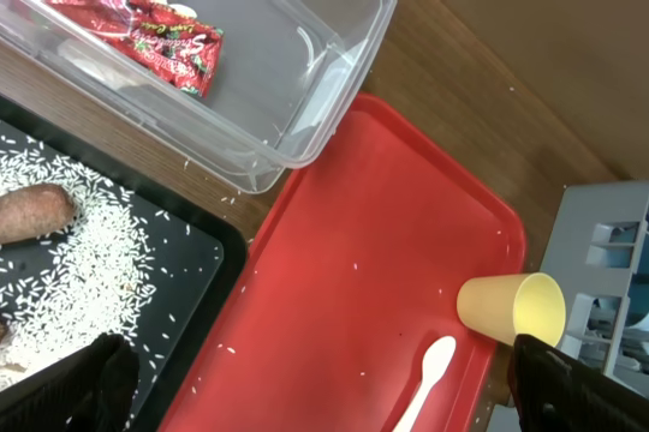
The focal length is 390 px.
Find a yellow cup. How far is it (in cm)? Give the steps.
Pixel: (510, 305)
Edges: (510, 345), (512, 275)
Size in pixels = sqrt((512 - 510)^2 + (345 - 275)^2) = 70 px
Physical size ≈ 6.6 cm
Distance from the camera = focal length * physical size / size in pixels = 390 * 6.6 / 70 = 36.8 cm
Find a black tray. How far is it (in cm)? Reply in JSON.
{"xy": [190, 295], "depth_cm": 31.4}
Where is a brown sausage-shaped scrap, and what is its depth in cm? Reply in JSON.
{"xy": [35, 210], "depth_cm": 24.7}
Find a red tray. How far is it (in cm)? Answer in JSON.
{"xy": [387, 227], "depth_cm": 40.1}
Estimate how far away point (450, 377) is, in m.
0.419
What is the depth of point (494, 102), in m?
0.491
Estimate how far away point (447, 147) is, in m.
0.449
